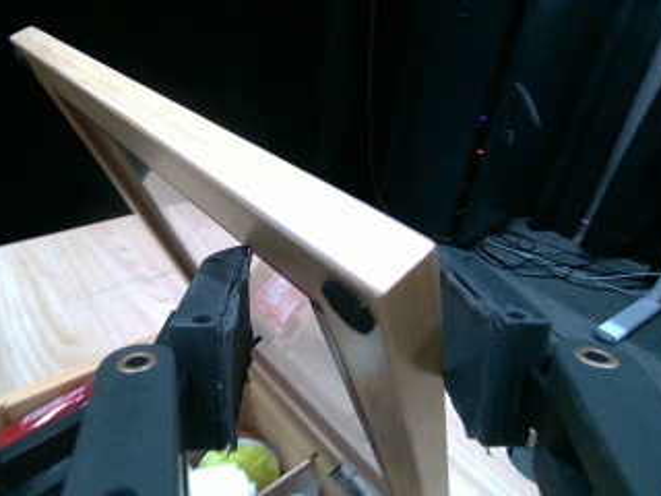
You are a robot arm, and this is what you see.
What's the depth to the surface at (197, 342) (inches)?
Estimated at 2.7 inches.
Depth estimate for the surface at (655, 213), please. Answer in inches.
Roughly 71.6 inches.
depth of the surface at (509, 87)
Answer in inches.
I'd say 58.0 inches.
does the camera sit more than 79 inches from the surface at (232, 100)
No.
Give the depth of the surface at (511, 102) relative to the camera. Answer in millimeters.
Estimated at 1491 millimeters.
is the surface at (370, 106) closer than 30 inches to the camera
No.
